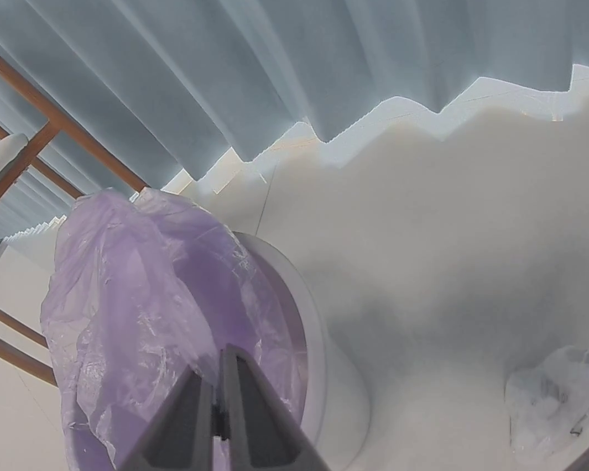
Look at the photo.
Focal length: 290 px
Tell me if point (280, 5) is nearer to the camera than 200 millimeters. nope
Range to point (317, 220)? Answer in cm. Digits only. 51.4
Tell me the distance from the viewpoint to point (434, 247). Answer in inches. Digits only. 15.4
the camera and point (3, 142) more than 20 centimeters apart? yep
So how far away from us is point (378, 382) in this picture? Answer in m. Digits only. 0.328
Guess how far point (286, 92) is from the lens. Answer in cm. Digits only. 56.3
